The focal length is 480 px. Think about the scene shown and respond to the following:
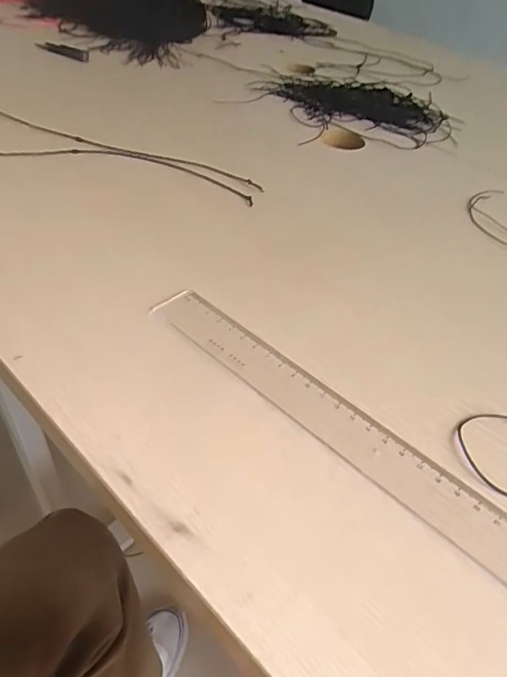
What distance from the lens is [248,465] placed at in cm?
22.1

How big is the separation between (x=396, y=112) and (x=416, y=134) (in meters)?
0.056

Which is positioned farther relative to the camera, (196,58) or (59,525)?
(196,58)

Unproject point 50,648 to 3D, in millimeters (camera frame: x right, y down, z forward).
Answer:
(-161, 245, 379)

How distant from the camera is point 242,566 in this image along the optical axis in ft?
0.625

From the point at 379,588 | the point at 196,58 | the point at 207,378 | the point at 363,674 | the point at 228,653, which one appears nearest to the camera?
the point at 363,674

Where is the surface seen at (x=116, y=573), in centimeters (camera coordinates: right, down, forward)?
(-12.4, 21.2, 43.4)

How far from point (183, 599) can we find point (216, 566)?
71.4cm

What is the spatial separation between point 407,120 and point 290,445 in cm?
49.5

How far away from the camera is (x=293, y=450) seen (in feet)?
0.749

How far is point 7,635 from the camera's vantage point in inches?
14.45

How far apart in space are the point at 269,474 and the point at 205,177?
0.941 feet

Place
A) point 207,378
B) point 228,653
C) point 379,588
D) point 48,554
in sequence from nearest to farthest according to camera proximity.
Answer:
point 379,588 < point 207,378 < point 48,554 < point 228,653

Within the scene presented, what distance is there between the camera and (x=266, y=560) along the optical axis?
0.193 m

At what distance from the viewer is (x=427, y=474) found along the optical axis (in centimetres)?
23.0

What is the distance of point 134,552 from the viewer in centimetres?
85.2

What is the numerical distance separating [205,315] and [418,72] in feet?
2.245

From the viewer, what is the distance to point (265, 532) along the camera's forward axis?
7.92 inches

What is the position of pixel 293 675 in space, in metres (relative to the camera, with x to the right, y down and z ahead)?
(0.014, 0.117, 0.167)

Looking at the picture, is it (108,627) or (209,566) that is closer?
(209,566)

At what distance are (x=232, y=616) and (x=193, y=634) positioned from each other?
707 millimetres

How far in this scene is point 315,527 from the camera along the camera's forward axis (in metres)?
0.203

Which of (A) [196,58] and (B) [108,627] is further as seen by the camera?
(A) [196,58]
